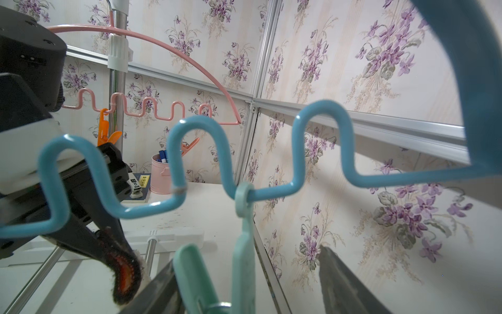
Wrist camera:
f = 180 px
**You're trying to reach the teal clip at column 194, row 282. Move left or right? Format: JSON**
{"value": "left"}

